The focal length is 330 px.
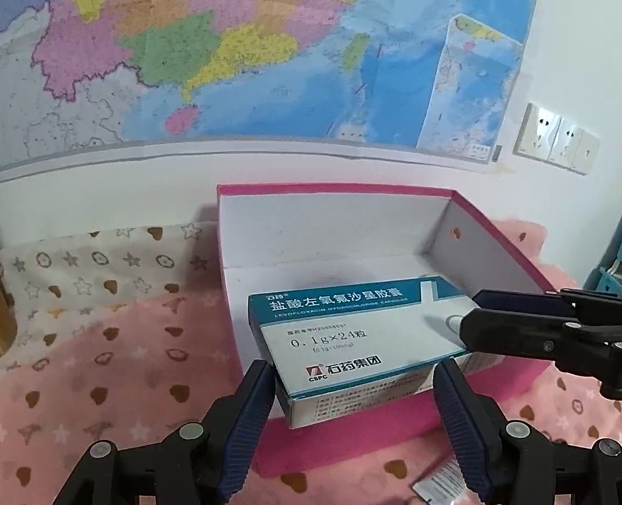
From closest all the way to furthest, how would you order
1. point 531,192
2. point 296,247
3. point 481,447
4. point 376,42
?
point 481,447, point 376,42, point 296,247, point 531,192

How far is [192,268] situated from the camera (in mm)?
352

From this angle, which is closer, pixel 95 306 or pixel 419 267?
pixel 95 306

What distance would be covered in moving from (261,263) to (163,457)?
312 millimetres

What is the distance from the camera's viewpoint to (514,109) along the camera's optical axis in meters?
0.365

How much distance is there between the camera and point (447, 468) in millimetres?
194

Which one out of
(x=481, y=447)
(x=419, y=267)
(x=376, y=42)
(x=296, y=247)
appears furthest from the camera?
(x=419, y=267)

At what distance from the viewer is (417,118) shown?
0.349 m

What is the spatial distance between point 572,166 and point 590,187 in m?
0.114

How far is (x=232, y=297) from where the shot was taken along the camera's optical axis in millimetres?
329

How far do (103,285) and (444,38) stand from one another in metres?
0.471

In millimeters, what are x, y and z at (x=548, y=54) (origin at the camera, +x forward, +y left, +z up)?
(318, -320, 295)

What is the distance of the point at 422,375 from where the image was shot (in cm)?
12.1

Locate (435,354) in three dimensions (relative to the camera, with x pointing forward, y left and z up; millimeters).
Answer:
(126, -51, -42)

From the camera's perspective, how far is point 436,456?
8.42 inches

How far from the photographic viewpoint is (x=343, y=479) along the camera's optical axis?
0.198 metres

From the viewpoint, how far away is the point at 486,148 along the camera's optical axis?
0.395 metres

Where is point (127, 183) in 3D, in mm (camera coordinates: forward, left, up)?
(310, 196, 75)

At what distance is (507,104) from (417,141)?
5.88 inches

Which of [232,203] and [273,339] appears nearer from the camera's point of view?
[273,339]

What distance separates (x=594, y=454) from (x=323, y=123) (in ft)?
1.135

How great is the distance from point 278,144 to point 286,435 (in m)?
0.279

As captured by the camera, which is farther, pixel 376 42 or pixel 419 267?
pixel 419 267
